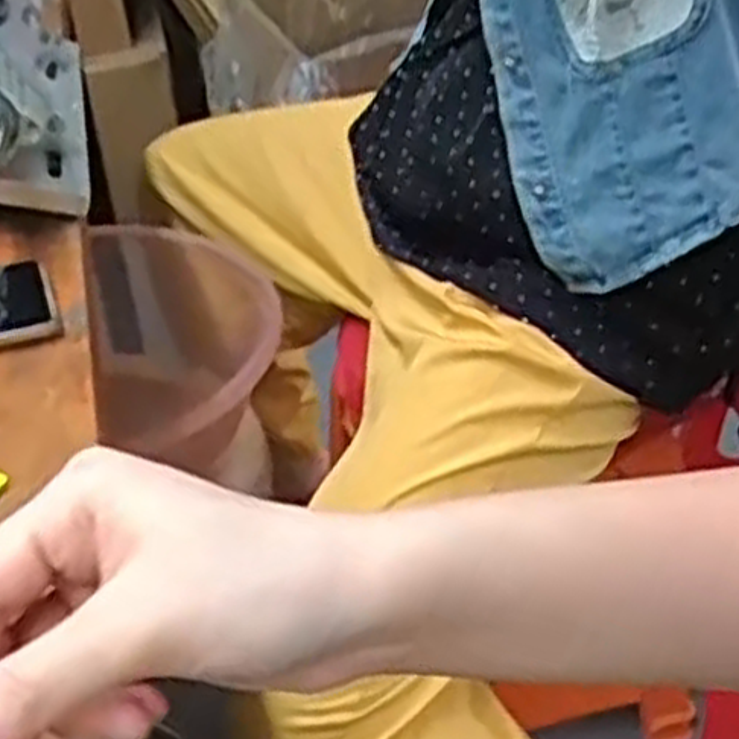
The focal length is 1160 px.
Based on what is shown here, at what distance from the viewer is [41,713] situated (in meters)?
0.27

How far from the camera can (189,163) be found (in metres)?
1.24

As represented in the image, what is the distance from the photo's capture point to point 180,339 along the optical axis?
1305 mm

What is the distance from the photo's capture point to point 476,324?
822mm

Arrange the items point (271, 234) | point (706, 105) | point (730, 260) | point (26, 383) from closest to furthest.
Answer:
1. point (26, 383)
2. point (706, 105)
3. point (730, 260)
4. point (271, 234)

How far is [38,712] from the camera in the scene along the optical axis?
0.869 feet

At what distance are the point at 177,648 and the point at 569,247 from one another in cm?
56.8

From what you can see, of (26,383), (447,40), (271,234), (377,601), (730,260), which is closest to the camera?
(377,601)

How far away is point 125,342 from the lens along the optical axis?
1460 millimetres

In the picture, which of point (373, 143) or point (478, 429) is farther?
point (373, 143)

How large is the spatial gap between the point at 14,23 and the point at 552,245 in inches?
16.80

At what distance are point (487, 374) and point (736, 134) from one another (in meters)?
0.22

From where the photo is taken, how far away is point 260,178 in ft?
3.83

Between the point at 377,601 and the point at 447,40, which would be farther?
the point at 447,40

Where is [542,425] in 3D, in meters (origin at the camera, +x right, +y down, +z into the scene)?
(0.121, 0.040, 0.810)

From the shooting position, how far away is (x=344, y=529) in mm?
295

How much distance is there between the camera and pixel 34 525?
0.29 meters

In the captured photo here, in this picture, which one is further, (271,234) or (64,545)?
(271,234)

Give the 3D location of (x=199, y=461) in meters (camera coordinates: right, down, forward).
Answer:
(-0.140, 0.077, 0.962)

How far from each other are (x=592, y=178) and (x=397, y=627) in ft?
1.73

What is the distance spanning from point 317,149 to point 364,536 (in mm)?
843

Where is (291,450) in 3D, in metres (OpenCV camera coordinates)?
(-0.098, 0.104, 1.461)

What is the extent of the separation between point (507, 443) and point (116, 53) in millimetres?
1600
